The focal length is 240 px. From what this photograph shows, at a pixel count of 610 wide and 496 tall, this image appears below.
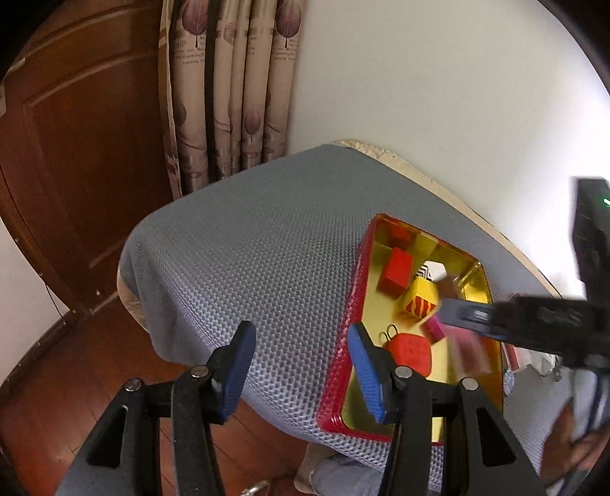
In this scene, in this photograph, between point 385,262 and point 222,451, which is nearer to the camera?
point 385,262

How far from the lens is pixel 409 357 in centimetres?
19.5

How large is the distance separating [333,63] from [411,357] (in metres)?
0.750

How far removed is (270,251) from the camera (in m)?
0.285

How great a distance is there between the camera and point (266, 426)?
1.940 feet

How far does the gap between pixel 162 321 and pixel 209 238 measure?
184mm

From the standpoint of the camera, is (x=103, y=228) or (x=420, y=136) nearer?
(x=420, y=136)

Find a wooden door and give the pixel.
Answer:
(75,153)

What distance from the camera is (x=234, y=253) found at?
27.4 centimetres

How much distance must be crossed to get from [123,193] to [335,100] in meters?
0.744

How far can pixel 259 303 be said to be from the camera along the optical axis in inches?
9.37

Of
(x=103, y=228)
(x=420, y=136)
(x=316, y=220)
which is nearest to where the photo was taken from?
(x=316, y=220)

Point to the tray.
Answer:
(344,343)

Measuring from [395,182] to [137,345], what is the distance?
97.1cm

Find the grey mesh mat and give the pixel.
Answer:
(259, 259)

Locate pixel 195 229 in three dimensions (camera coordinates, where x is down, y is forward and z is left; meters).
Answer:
(-0.044, 0.289, 0.141)

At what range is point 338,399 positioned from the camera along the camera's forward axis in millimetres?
139

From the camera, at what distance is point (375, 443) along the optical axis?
16.0cm

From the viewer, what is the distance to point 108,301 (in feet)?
2.407

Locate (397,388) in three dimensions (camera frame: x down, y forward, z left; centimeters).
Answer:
(4.7, 7.2, -3.6)
